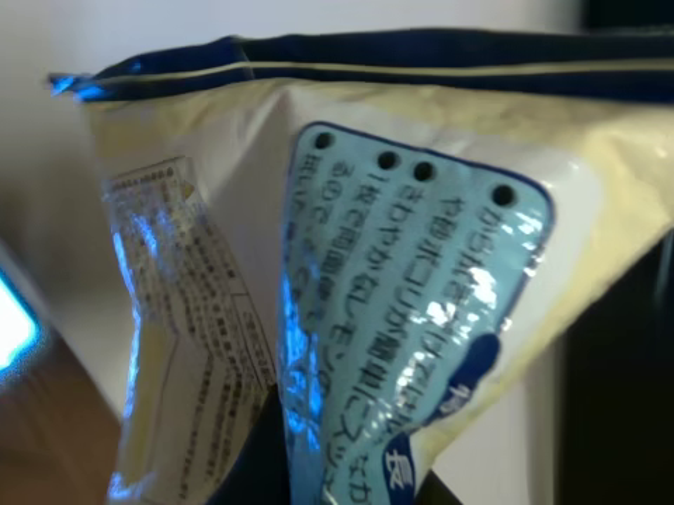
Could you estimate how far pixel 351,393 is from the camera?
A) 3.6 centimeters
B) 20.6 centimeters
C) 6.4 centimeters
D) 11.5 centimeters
C
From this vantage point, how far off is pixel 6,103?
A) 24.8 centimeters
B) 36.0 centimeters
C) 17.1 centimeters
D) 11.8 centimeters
A
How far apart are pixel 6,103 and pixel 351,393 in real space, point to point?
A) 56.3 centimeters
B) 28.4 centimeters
B
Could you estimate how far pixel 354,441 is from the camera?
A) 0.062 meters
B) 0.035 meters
A
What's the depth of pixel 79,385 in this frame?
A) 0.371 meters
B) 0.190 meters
A
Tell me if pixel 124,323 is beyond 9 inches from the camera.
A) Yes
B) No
A
